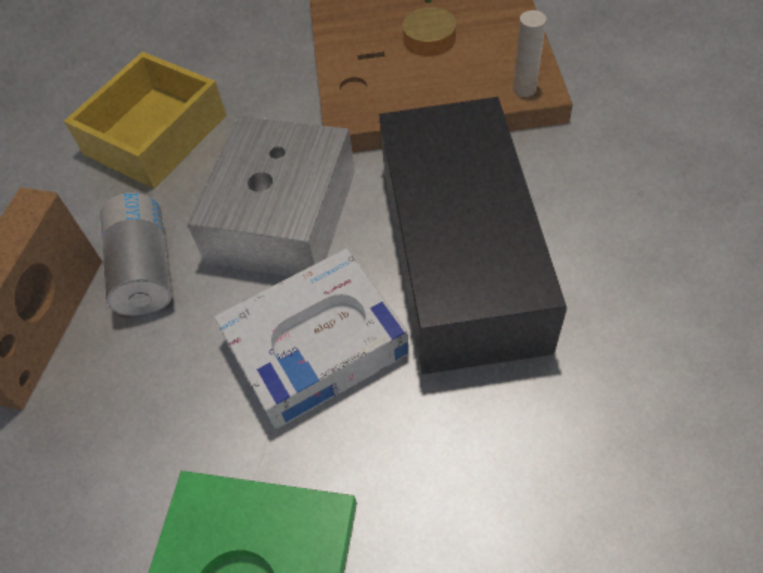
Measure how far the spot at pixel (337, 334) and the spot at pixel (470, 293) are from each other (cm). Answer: 7.2 centimeters
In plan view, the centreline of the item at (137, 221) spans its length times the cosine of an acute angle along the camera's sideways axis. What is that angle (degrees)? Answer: 75°
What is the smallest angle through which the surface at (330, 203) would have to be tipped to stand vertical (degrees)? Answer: 2°
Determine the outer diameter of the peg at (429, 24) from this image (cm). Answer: 3.5 centimeters
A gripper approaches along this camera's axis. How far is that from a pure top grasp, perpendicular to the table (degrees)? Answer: 34°
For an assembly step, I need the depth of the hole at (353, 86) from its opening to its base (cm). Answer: 0.4 centimeters
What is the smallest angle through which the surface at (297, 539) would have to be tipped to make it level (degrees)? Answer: 0°
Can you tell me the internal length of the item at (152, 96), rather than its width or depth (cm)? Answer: 6.4 centimeters
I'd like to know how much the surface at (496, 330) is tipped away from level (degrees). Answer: 90°
